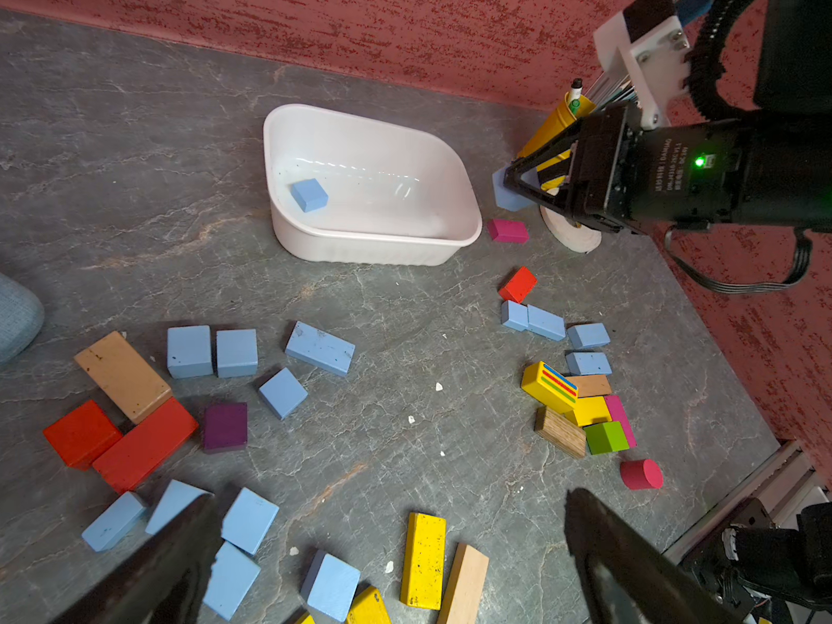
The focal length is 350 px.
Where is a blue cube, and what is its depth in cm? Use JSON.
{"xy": [235, 341], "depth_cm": 28.8}
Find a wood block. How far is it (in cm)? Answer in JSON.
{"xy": [114, 365], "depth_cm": 24.9}
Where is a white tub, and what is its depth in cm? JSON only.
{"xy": [402, 213], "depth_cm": 46.3}
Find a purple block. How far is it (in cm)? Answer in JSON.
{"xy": [225, 421], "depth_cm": 26.1}
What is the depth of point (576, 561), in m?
0.090
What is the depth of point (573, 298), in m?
0.532
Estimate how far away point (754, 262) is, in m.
0.616
